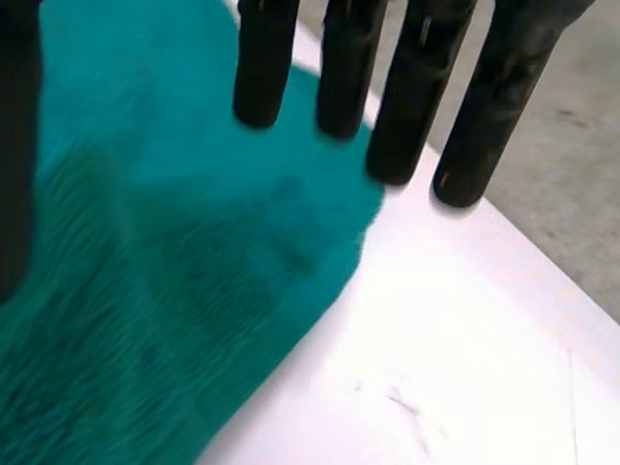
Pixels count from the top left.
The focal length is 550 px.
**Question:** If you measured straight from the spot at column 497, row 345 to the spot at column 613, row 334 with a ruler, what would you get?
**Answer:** about 26.4 centimetres

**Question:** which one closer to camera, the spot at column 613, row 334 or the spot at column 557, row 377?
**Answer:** the spot at column 557, row 377

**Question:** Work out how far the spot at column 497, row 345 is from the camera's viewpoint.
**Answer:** about 35.3 centimetres

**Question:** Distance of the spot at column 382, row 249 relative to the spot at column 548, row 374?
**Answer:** about 14.4 centimetres

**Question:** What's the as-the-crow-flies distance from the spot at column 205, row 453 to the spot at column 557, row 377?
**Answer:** about 29.1 centimetres

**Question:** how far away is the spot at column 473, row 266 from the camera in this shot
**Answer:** about 42.4 centimetres

